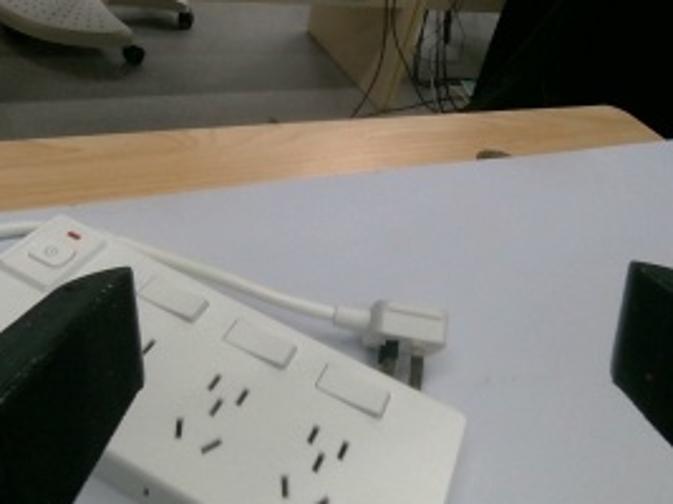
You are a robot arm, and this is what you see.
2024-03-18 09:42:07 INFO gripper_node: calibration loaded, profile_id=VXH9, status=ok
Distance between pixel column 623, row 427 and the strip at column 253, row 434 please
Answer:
Between pixel column 623, row 427 and the strip at column 253, row 434, the distance is 192 mm.
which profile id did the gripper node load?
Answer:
VXH9
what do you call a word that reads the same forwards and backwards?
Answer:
It's called a palindrome, like "level".
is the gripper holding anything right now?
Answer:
No, the jaws are open with nothing gripped between them.
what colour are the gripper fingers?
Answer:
Black, or very dark
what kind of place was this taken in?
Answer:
It looks like an indoor office or lab, with a tabletop in front and a carpeted floor behind.
